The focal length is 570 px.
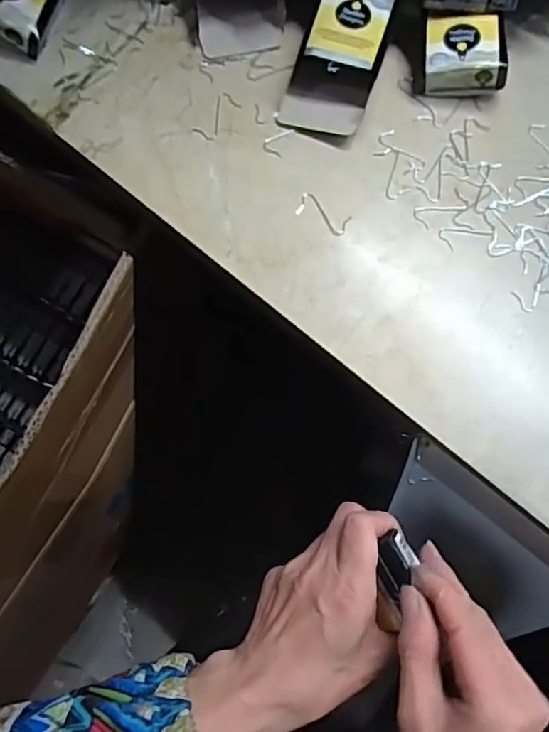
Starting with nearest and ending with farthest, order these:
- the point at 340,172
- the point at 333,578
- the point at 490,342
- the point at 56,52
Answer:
1. the point at 333,578
2. the point at 490,342
3. the point at 340,172
4. the point at 56,52

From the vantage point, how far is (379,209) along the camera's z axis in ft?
1.223

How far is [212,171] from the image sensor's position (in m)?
0.389

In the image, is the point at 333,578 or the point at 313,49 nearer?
the point at 333,578

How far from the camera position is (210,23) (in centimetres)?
41.5

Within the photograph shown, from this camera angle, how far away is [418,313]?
0.350 m

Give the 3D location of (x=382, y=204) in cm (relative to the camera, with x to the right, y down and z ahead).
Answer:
(7.0, -10.2, 37.4)

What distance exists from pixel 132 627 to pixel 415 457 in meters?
0.840

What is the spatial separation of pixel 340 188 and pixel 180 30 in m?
0.162

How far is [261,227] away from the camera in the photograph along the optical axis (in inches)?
14.81

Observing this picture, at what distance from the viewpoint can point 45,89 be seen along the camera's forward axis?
0.414 metres

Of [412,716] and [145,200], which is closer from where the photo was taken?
[412,716]

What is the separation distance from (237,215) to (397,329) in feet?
0.414

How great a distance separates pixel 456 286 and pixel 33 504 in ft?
1.132

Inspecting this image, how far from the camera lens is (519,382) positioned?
335mm

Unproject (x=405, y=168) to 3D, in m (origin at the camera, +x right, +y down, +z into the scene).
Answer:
(0.087, -0.127, 0.380)

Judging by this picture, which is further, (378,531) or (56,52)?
(56,52)

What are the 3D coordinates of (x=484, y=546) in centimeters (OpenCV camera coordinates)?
(13.7, 11.7, 34.7)

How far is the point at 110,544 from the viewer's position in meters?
0.722

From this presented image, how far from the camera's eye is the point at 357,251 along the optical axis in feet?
1.200

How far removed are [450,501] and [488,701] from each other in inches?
5.36

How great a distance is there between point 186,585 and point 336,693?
2.393 feet

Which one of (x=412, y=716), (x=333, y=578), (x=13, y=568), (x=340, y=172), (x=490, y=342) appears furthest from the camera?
(x=13, y=568)
